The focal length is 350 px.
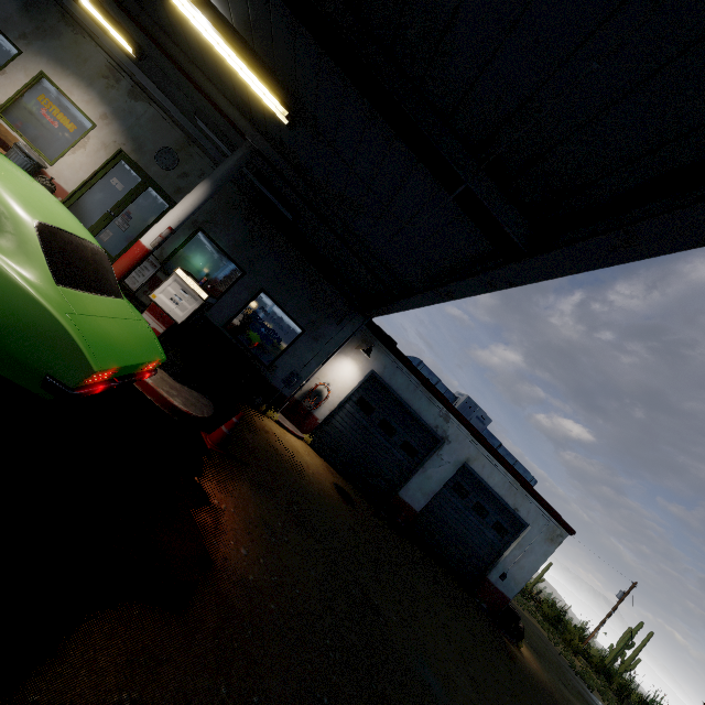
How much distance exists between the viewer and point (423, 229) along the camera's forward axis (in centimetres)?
436

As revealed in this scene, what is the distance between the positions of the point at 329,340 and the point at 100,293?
268 inches

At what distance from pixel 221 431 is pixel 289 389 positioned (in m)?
4.23

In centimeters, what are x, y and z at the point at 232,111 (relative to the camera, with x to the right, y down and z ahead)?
(-202, -408, 597)

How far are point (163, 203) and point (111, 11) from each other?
374cm

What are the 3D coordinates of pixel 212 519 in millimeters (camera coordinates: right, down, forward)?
(-1695, 2014, 4254)

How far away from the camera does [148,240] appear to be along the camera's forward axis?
5883mm

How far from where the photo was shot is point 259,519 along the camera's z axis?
5.11 m

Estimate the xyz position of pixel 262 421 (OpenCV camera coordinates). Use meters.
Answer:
(-2.39, 1.84, 9.40)

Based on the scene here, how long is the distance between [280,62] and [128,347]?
11.6ft

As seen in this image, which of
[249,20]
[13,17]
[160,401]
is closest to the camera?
[249,20]

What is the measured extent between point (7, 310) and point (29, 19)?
11.3m

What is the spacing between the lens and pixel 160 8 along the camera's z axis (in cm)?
518

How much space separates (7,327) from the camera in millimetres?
2766

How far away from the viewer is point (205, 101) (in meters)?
6.98

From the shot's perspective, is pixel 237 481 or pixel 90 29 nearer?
pixel 237 481

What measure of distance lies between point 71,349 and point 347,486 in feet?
31.0

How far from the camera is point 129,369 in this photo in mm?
3760

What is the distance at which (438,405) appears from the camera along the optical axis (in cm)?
1190

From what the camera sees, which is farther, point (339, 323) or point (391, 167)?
point (339, 323)

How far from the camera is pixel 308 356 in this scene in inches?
404

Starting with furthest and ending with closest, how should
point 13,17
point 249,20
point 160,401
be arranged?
point 13,17
point 160,401
point 249,20

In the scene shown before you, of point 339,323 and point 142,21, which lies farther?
point 339,323
